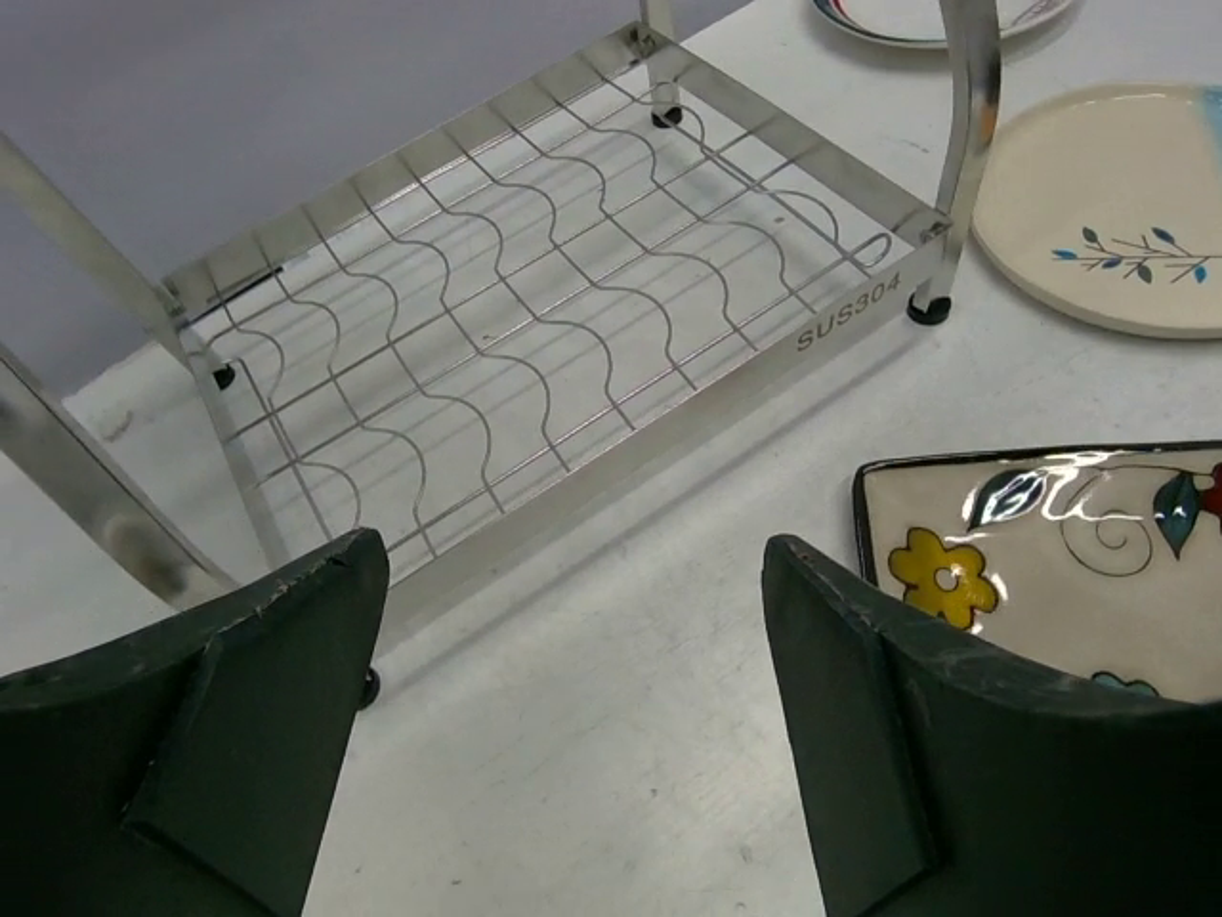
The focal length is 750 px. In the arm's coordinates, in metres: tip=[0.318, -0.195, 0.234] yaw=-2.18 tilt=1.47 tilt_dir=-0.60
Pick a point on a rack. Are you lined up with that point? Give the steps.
Rack: at (545, 295)
Going straight down, the gripper lands at: (673, 773)
Gap right in the image ≈ -0.067 m
Gap up in the image ≈ 0.297 m
Image right, in the arm's axes = (cos(yaw), sin(yaw)) = (cos(-2.18), sin(-2.18)) = (-0.572, -0.820)
Image up, in the arm's axes = (-sin(yaw), cos(yaw)) = (0.820, -0.572)
Move = gap right × image right + gap up × image up = -0.067 × (-0.572, -0.820) + 0.297 × (0.820, -0.572) = (0.282, -0.115) m
New position = tip + move = (0.318, -0.195) + (0.282, -0.115) = (0.600, -0.310) m
Length of the move = √(0.282² + (-0.115)²) = 0.305 m
Lined up (within 0.02 m)? 0.305 ≥ 0.02, so no
